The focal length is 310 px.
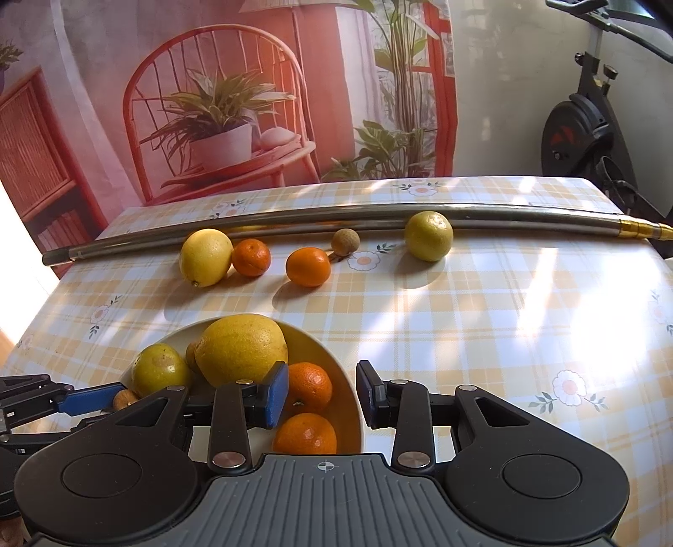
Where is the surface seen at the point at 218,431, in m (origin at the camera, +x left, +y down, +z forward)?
(0.025, 0.033, 0.067)

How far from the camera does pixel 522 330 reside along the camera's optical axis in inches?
8.30

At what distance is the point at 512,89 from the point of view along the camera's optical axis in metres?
0.93

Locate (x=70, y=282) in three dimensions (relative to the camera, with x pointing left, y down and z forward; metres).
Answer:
(0.411, -0.020, 0.390)

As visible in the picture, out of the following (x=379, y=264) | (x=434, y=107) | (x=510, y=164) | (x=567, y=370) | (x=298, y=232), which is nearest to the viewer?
(x=567, y=370)

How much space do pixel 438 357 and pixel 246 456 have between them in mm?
184

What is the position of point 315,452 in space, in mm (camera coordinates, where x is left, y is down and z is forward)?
(4, 82, 147)

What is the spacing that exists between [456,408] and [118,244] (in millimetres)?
480

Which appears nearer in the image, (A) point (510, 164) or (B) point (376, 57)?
(B) point (376, 57)

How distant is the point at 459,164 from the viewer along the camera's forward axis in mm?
1244

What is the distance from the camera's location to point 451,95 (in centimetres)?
75.2

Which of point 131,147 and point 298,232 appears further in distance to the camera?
point 131,147

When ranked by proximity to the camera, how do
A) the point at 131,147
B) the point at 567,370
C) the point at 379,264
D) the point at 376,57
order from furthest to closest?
1. the point at 376,57
2. the point at 131,147
3. the point at 379,264
4. the point at 567,370

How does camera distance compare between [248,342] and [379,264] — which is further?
[379,264]

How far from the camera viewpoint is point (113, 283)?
1.174ft

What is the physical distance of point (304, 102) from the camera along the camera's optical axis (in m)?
0.63

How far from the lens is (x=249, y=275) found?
0.30 metres

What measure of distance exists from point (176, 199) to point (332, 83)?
45.8 cm

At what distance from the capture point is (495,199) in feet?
1.15

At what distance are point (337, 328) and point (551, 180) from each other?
43.3 centimetres

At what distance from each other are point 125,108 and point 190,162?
0.657 ft

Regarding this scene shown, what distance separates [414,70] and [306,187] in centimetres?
56.9

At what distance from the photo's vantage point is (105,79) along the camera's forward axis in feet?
1.30
